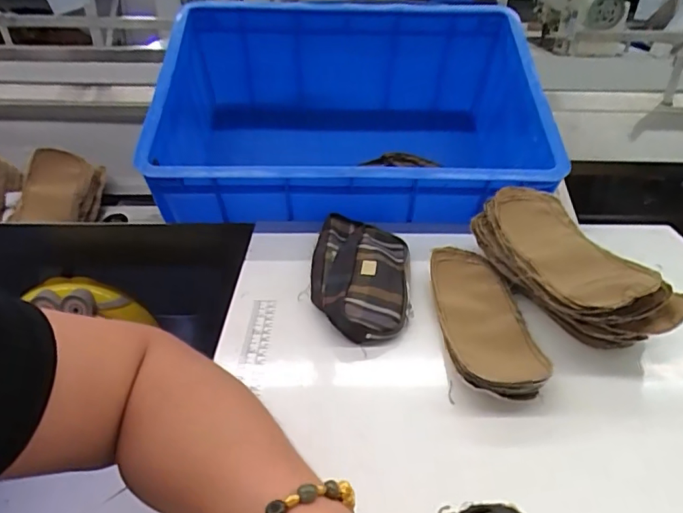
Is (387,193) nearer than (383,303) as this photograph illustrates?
No

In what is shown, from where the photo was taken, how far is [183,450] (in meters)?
0.28

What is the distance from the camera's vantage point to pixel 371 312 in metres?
0.46

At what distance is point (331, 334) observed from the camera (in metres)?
0.46

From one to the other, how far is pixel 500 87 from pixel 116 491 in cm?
81.4

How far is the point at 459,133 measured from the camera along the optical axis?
36.01 inches

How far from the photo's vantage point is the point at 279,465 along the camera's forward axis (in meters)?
0.27

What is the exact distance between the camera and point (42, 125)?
2.980 feet

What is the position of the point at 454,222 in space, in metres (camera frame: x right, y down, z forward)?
(0.145, -0.043, 0.645)

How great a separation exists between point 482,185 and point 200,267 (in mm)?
385

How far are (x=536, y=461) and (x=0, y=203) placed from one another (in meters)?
0.75

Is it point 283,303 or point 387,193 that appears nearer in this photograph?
point 283,303

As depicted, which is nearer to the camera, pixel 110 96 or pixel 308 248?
pixel 308 248

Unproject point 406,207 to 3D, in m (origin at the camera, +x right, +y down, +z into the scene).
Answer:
(0.083, -0.063, 0.646)

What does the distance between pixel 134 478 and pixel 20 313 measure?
120 mm

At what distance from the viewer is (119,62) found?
2.954 feet

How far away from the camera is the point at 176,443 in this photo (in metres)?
0.28

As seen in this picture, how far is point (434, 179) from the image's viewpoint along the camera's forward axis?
24.02 inches

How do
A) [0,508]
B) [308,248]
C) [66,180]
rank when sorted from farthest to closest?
1. [66,180]
2. [0,508]
3. [308,248]

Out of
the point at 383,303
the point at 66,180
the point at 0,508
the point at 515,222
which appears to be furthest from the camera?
the point at 66,180

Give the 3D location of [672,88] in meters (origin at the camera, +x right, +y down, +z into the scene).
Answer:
(0.622, -0.316, 0.946)

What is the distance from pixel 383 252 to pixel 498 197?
13.9 cm

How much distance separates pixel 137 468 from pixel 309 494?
116 mm
